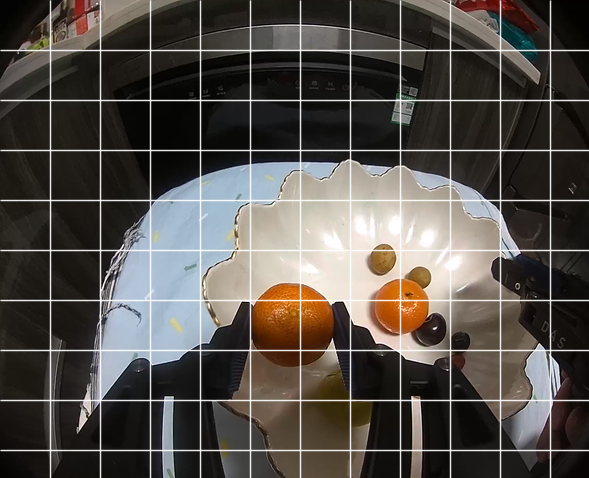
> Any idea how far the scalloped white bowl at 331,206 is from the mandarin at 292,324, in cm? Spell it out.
Fourteen centimetres.
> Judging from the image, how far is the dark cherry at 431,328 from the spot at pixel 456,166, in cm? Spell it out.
Forty-eight centimetres.
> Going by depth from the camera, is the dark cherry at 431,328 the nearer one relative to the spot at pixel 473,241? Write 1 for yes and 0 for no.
1
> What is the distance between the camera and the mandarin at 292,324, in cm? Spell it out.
Ten centimetres.
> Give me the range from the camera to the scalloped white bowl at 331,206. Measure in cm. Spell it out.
Twenty-one centimetres.
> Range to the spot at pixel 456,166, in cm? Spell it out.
Forty-two centimetres.
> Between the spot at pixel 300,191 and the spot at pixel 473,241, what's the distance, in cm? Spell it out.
Nineteen centimetres.
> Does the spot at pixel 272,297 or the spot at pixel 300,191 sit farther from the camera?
The spot at pixel 300,191.
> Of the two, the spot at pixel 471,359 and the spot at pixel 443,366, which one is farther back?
The spot at pixel 471,359.
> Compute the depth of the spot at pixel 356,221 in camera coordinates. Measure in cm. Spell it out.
Twenty-two centimetres.
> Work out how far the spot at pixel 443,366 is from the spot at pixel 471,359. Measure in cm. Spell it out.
Fifteen centimetres.
